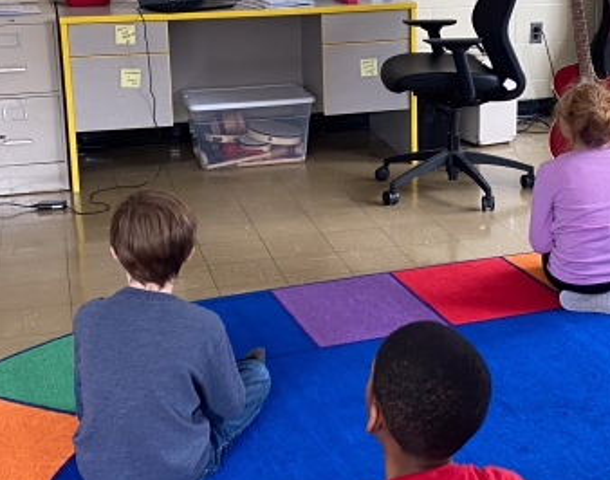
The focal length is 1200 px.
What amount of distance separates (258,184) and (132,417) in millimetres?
2846

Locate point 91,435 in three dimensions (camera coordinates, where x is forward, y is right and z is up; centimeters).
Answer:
(262, -45, -42)

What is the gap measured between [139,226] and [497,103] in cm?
339

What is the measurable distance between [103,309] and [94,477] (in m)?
0.38

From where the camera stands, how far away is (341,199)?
5.07 metres

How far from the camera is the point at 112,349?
8.39 feet

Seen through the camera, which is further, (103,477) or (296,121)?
(296,121)

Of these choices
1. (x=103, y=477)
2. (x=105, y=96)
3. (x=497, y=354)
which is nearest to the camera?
(x=103, y=477)

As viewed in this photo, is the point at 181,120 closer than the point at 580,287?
No

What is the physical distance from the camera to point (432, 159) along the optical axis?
5.06 meters

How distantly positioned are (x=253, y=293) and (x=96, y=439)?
4.61 ft

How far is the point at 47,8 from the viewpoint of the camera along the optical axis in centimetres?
541

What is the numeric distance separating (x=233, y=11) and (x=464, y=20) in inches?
59.8

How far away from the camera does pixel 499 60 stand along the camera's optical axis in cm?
498

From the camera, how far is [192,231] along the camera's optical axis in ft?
8.69

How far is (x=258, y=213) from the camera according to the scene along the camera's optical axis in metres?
4.90

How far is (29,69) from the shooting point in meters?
5.13

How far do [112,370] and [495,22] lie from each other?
2891mm

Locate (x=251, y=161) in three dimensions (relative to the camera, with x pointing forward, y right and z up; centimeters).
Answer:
(569, -25, 37)

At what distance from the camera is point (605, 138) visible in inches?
140

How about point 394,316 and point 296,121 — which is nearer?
point 394,316

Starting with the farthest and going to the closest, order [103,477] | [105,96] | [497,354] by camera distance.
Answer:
[105,96] > [497,354] > [103,477]

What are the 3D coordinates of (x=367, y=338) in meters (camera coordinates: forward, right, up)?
(3.54, 0.18, -0.29)
